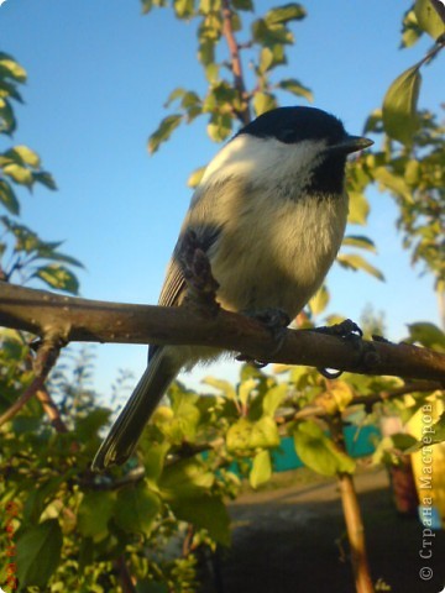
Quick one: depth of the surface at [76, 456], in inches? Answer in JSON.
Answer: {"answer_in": 8.6}
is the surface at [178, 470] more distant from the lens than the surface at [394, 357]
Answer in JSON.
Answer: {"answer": true}
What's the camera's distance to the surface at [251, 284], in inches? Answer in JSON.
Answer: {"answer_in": 8.4}
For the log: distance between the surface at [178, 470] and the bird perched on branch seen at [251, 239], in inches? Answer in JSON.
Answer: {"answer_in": 2.5}
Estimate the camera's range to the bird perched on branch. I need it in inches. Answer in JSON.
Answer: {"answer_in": 8.3}
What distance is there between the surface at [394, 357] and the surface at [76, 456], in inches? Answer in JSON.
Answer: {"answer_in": 3.5}
